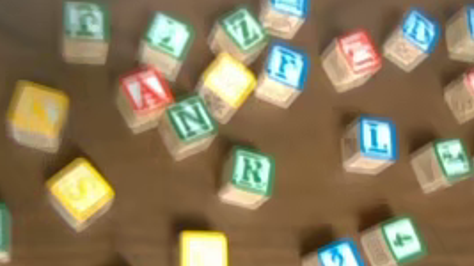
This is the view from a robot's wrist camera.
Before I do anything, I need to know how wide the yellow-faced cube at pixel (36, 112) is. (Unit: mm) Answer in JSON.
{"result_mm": 37}

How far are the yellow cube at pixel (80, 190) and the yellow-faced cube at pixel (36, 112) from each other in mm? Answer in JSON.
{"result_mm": 59}

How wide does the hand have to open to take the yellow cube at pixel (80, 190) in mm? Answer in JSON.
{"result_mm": 36}

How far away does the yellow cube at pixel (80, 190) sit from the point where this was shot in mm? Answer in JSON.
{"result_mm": 366}

